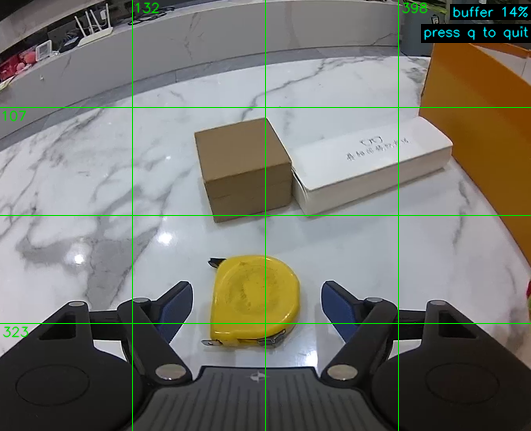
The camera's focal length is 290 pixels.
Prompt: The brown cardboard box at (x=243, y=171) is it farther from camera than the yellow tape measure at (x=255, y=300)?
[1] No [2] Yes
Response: 2

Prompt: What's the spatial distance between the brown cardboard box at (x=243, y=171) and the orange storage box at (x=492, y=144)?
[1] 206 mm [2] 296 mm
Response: 1

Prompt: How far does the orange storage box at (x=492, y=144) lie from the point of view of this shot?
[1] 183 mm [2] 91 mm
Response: 1

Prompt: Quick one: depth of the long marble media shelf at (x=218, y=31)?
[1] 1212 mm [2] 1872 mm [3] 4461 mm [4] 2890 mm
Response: 1

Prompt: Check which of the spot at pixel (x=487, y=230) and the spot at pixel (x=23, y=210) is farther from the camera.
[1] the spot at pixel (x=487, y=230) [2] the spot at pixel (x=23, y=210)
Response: 2

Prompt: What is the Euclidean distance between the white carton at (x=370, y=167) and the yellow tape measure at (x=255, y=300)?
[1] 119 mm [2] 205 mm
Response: 1

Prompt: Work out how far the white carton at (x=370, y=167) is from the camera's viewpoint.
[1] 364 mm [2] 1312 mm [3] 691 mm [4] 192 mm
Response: 4

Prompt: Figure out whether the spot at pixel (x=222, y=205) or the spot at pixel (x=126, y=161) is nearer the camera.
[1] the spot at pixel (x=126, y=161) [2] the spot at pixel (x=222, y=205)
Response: 2

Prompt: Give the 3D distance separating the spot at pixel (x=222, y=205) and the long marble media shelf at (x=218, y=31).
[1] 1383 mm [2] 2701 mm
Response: 1

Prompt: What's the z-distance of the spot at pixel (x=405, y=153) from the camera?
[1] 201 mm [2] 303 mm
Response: 1

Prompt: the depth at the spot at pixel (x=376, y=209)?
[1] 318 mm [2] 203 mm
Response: 2

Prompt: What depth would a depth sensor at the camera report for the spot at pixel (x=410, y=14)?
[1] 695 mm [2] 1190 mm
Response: 2

